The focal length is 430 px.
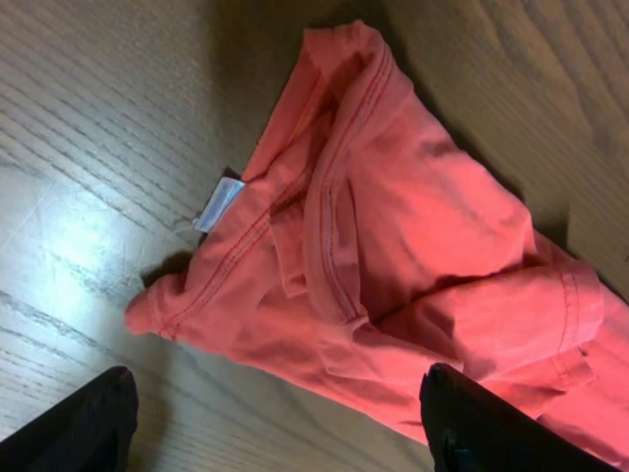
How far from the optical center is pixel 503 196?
0.247 metres

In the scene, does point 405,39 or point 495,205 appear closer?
point 405,39

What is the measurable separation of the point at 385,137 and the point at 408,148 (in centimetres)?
1.3

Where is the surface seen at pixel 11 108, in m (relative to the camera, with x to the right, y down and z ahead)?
(-0.135, -0.057, 0.178)

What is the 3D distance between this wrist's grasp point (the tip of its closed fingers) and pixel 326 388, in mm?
174

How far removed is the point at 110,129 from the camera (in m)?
0.193

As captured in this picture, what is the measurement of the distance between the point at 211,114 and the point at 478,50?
143 mm

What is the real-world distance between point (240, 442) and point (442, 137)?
22.9 centimetres

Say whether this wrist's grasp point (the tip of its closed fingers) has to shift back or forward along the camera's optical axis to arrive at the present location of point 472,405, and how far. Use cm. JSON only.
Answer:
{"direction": "back", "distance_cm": 1.9}

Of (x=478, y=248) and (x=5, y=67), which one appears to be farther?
(x=478, y=248)

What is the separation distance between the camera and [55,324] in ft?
0.717

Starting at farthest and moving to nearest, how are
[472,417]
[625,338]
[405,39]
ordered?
[625,338] > [405,39] > [472,417]

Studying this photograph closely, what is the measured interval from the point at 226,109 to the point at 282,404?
0.190 meters

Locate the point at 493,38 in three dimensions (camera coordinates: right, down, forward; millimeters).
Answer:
(93, -103, 229)

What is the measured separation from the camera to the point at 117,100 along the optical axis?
0.620 ft

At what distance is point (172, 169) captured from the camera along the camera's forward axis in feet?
0.679

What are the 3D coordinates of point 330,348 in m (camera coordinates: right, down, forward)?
(0.008, 0.059, 0.224)

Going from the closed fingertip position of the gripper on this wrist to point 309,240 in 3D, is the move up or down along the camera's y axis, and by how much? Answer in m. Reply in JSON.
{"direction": "up", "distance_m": 0.032}

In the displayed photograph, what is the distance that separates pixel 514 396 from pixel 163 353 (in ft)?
0.799

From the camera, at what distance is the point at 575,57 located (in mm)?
246

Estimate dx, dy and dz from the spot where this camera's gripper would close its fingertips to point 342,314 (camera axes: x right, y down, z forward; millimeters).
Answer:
(22, 3, 111)

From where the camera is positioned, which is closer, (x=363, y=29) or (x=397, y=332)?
(x=363, y=29)

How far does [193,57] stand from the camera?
0.192 metres

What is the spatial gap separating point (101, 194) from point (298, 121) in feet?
0.342

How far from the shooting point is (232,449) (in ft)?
0.926

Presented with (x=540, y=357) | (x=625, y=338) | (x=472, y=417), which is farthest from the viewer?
(x=625, y=338)

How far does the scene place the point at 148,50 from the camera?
0.609ft
